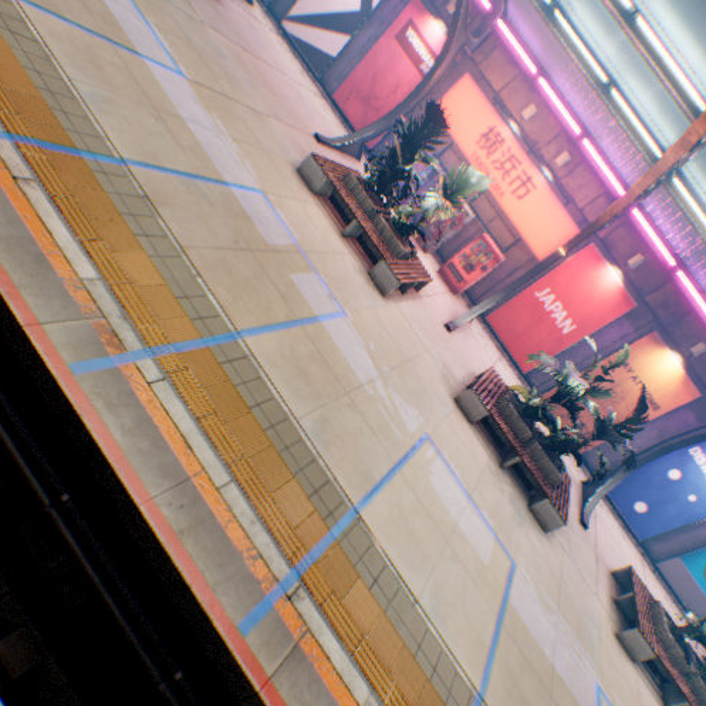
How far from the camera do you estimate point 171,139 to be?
27.3 feet

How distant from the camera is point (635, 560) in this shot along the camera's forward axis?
1500 cm

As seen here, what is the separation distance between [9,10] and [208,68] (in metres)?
4.89

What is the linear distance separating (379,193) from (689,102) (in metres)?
6.63

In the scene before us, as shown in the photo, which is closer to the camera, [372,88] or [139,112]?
[139,112]

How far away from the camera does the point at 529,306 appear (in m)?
16.3

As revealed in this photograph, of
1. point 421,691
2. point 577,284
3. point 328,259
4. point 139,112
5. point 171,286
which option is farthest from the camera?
point 577,284

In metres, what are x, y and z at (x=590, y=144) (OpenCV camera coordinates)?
(7.28, -6.34, 14.03)

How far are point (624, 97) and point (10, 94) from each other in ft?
39.6

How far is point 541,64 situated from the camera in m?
15.2

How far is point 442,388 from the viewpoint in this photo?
1093 cm

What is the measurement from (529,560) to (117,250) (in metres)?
9.25

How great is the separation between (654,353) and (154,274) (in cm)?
1533

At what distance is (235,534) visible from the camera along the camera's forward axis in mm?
4698

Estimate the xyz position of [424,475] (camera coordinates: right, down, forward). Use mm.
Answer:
(1291, 2224, 8013)

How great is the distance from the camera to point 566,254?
1468cm

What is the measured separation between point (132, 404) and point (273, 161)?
26.8ft

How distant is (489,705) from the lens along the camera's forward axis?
5.80 m

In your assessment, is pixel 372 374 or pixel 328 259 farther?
pixel 328 259

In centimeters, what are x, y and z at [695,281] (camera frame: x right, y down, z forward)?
(1089, -223, 1406)

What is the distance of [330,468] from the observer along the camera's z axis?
6308 millimetres

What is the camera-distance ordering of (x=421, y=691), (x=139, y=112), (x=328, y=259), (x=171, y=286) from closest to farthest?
(x=421, y=691), (x=171, y=286), (x=139, y=112), (x=328, y=259)

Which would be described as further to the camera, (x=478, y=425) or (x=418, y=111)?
(x=418, y=111)
